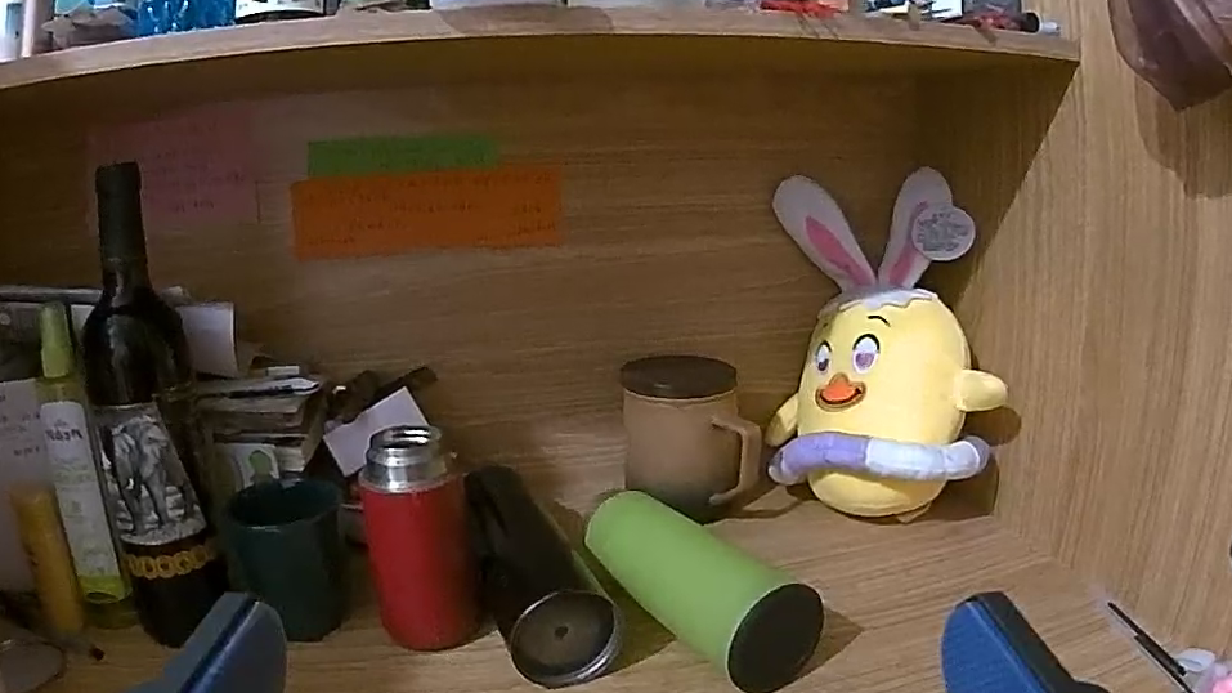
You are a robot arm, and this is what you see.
Image-space vertical direction needed to move the green cup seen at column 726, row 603 onto the plush chick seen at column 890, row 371: up or down?
A) down
B) up

B) up

Looking from the green cup in the image, is the brown mug up or down?
A) down
B) up

B) up

Is the brown mug to the right of the plush chick or to the left of it, in the image?
A) left
B) right

A) left

Is the width of the green cup smaller than 10 centimeters?
A) No
B) Yes

B) Yes

Is the green cup closer to the camera or farther from it than the brown mug?
A) farther
B) closer

B) closer

